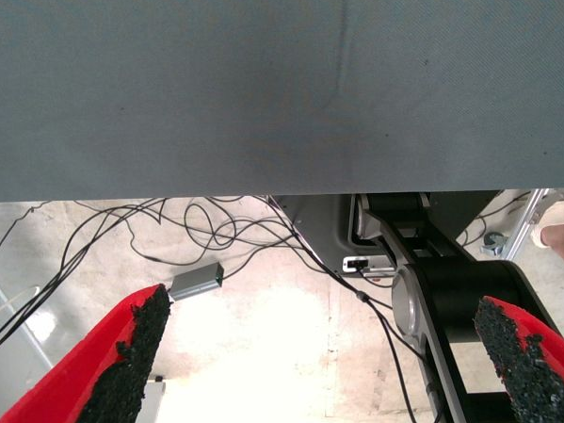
> How far is the spot at 318,142 to the spot at 37,277? Give it in centimetres. Digits only.
153.1
> what is distance of the spot at 457,296 to the camera
Give it in centimetres. Digits only.
51.1
> From where the camera stands, is the spot at 37,277 or the spot at 116,8 closer?
spot at 116,8
> Say how far the spot at 314,289 is from the spot at 116,8. Give it in centimetres. Digits only.
133.7
> Checking: how far is the spot at 314,289 from my camera right now? Give it in centimetres. Digits only.
143.7
> which is nearer, the spot at 43,248 or the spot at 318,142
spot at 318,142
